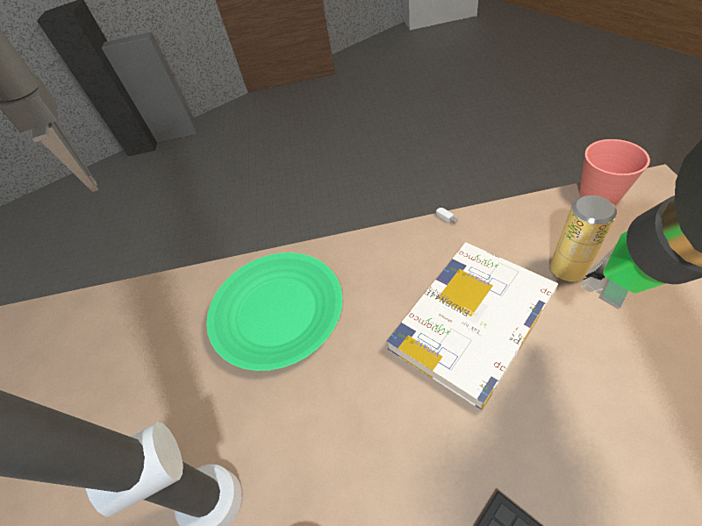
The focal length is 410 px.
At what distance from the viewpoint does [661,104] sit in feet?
7.386

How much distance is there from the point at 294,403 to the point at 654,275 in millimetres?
440

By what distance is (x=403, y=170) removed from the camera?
7.241 feet

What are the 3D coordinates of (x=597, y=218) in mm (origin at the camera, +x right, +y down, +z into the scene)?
(314, -56, 526)

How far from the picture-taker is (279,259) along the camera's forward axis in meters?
0.716

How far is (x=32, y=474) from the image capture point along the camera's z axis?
25.0cm

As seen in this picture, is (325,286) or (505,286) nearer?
(505,286)

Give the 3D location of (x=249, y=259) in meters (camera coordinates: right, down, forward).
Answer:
(-0.184, -0.007, 0.749)

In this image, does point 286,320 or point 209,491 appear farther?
point 286,320

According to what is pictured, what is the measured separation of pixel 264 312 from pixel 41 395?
0.358 m

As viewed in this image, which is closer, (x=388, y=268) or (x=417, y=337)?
(x=417, y=337)

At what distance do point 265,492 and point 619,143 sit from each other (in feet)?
2.475

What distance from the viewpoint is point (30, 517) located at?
522 millimetres

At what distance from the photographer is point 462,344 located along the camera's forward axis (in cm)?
56.0

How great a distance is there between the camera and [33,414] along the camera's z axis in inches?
9.56

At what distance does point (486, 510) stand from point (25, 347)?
0.747 metres

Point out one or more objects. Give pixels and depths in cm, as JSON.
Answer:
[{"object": "book", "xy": [472, 323], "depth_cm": 57.9}, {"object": "can", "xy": [582, 237], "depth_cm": 55.0}, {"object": "cup", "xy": [615, 162], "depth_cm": 70.8}, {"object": "plate", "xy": [274, 311], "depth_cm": 66.4}]

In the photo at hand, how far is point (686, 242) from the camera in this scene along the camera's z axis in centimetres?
30.9
